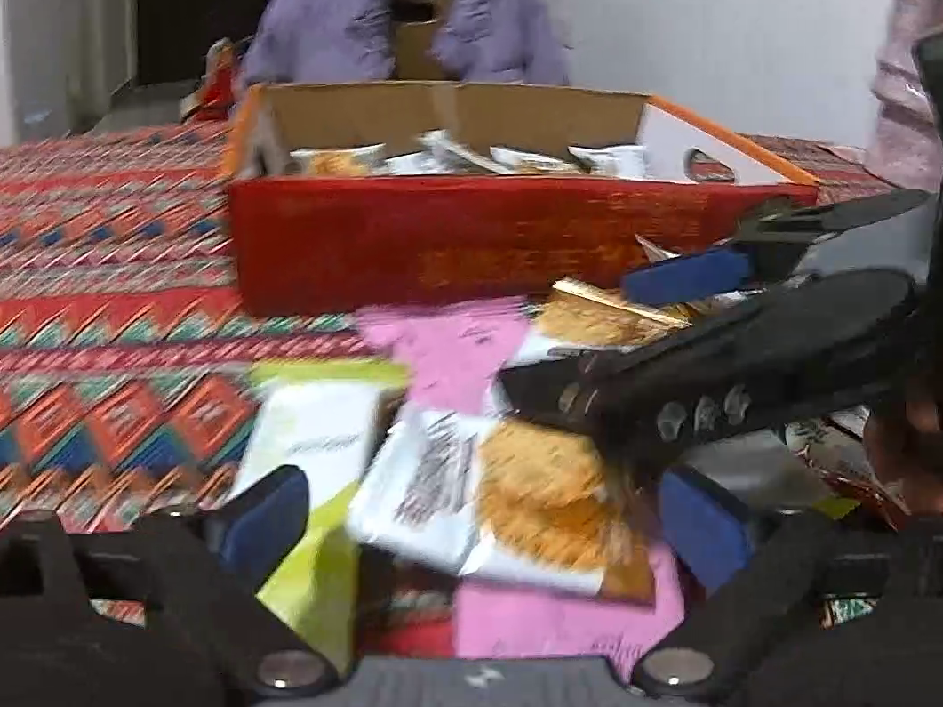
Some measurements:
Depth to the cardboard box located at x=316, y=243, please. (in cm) Estimated at 29.1cm.
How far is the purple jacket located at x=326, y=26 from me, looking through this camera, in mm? Maybe 1118mm.
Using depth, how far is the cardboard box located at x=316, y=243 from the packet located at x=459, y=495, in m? Best guess: 0.156m.
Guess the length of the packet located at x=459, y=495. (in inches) It comes to about 3.0in.
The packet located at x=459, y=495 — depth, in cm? It's 17.7cm away.
